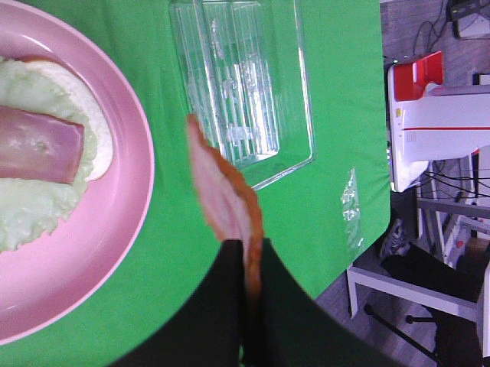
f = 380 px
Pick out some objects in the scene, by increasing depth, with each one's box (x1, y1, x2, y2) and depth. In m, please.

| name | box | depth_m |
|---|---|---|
| pink ham slice | [0, 106, 84, 184] | 0.245 |
| white bread roll | [25, 58, 113, 181] | 0.263 |
| pink plate | [0, 0, 154, 345] | 0.266 |
| clear plastic tray | [170, 0, 315, 190] | 0.401 |
| white machine | [387, 51, 490, 192] | 1.720 |

